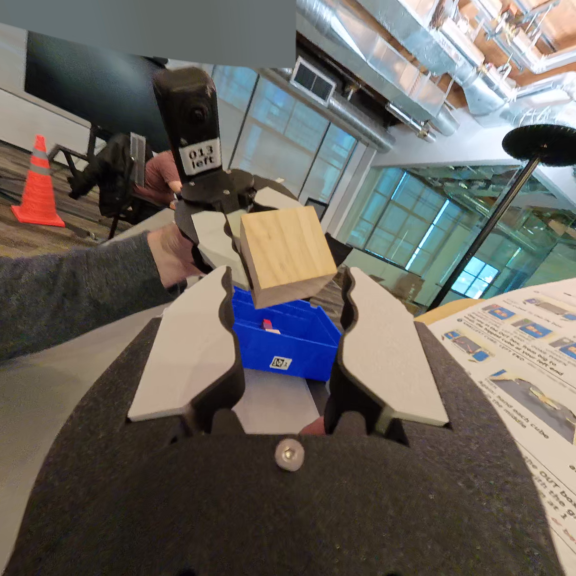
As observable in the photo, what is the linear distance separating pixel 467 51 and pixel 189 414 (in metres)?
3.322

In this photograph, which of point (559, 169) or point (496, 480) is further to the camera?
point (559, 169)

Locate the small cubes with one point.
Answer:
[268,325]

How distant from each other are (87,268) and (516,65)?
4.085 meters

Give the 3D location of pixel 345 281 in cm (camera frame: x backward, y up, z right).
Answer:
(-12.0, 0.3, 2.8)

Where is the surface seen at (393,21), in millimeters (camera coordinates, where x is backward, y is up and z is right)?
(-2165, 2388, 942)

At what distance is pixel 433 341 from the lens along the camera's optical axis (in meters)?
0.081

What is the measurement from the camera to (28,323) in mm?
254

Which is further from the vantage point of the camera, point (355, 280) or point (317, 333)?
point (317, 333)

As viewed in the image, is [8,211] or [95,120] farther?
[95,120]

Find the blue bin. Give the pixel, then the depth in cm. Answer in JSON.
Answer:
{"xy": [296, 349], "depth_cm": 48.8}

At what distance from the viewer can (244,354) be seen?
1.533 ft

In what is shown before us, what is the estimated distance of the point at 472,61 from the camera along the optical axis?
216.4cm

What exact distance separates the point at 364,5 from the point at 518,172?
2848 mm

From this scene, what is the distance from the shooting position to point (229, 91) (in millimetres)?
4232

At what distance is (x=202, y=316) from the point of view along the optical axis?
90 millimetres

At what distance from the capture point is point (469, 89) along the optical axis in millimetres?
2518

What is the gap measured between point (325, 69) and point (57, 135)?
14.362 ft

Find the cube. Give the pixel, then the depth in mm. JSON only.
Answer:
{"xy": [286, 252], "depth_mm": 150}

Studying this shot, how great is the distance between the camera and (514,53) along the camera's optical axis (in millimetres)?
2169
